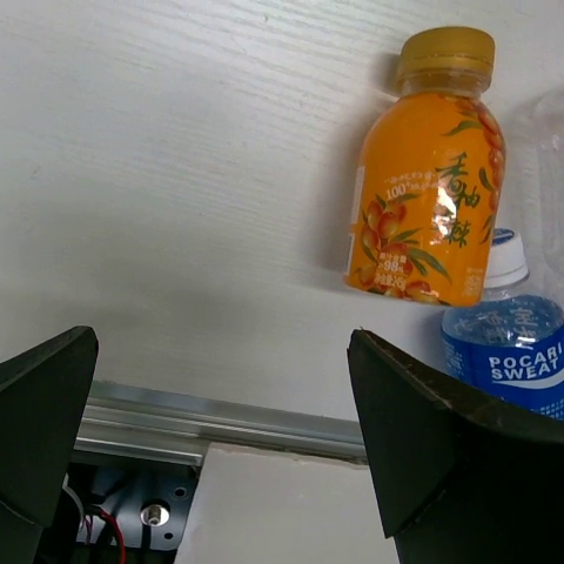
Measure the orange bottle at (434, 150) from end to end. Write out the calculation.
Physical size ~ 11.4 cm
Endpoints: (407, 299), (457, 27)
Apparent size = sqrt((457 - 407)**2 + (299 - 27)**2) = 277 px
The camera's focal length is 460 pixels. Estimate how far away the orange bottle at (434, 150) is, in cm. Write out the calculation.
Distance = focal length * physical size / apparent size = 460 * 11.4 / 277 = 18.9 cm
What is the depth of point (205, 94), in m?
0.221
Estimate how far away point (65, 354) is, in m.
0.126
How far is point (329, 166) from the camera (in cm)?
23.8
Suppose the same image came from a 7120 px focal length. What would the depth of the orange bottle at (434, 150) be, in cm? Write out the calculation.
Distance = focal length * physical size / apparent size = 7120 * 11.4 / 277 = 293.0 cm
